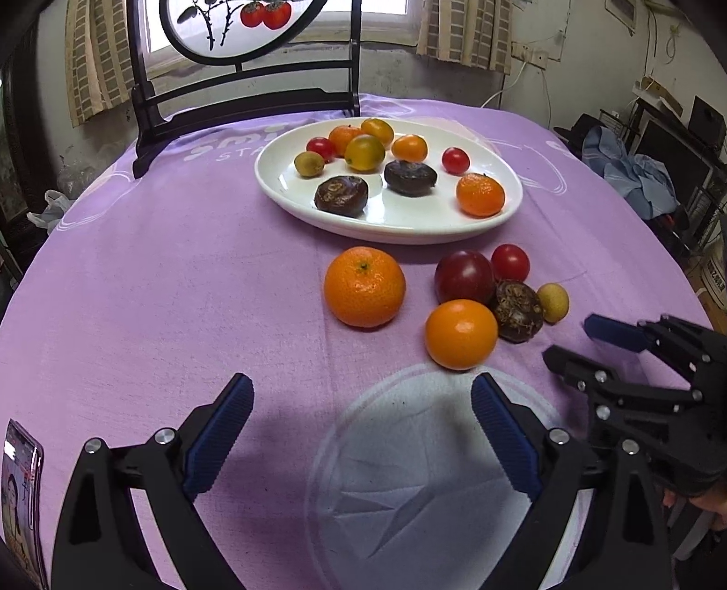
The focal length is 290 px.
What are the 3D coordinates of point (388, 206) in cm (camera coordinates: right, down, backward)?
(2.1, -7.4, -23.4)

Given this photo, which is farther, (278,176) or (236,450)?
(278,176)

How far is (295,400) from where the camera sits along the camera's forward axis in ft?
0.450

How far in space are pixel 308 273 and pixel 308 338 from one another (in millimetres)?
50

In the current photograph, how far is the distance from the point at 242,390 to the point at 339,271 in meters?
0.077

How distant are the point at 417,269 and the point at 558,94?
1.358 metres

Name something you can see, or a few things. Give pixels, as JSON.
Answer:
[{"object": "round painted panel", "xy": [235, 19]}]

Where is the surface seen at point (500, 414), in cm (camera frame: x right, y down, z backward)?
(4.7, 4.1, -8.5)

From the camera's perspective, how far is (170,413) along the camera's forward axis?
0.406ft

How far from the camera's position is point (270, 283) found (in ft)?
0.604

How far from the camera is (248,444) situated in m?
0.120

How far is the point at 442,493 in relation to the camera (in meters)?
0.109

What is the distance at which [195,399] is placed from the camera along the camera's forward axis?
0.430 feet

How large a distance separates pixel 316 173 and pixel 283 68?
226 millimetres

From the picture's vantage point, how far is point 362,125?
29.8 centimetres

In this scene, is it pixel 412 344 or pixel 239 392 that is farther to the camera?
pixel 412 344

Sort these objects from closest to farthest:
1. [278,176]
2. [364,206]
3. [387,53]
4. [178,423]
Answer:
1. [178,423]
2. [364,206]
3. [278,176]
4. [387,53]

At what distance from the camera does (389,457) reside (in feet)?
0.396
